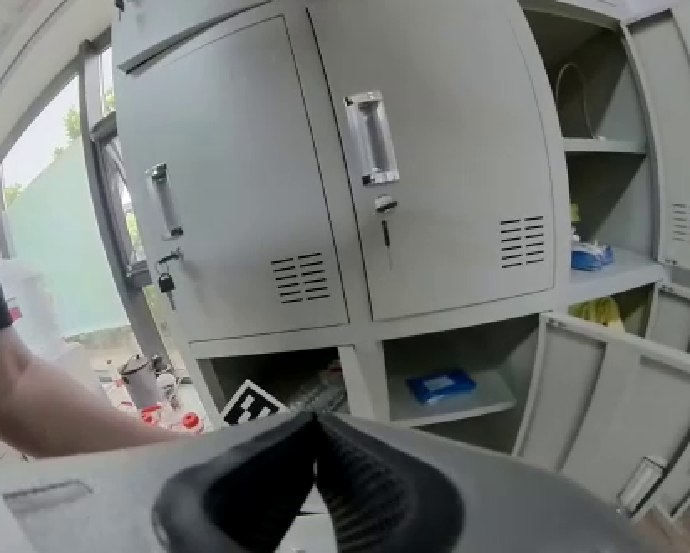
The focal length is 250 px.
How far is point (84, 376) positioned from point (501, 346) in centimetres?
165.3

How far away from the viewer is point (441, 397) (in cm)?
47.6

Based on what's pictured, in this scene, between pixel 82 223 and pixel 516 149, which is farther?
pixel 82 223

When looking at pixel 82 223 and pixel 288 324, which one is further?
pixel 82 223

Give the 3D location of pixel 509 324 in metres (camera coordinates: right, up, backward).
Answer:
(0.320, -0.088, -0.451)

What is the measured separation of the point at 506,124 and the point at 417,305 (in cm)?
25.2

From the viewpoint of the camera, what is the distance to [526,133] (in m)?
0.27

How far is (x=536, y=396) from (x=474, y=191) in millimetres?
331

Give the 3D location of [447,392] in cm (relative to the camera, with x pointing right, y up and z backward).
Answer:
(21.5, -23.4, -47.8)

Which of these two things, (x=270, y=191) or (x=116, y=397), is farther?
(x=116, y=397)

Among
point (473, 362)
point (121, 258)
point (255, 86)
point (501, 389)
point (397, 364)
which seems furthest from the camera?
point (121, 258)

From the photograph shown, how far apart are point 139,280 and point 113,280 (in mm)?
281

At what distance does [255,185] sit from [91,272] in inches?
67.91

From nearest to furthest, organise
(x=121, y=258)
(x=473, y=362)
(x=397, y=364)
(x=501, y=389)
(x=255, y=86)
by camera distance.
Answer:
(x=255, y=86) < (x=501, y=389) < (x=473, y=362) < (x=397, y=364) < (x=121, y=258)

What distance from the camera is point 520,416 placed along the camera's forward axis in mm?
396

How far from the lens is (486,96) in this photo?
0.847 feet

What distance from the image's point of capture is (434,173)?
0.28m

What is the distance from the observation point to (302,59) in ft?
0.84

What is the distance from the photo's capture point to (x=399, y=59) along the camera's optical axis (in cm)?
25.2

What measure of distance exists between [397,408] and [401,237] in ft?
1.21

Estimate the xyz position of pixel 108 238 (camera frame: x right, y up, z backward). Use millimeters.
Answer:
(-1251, 220, -1006)

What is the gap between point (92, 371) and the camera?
86.7 cm

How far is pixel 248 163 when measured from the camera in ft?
0.95
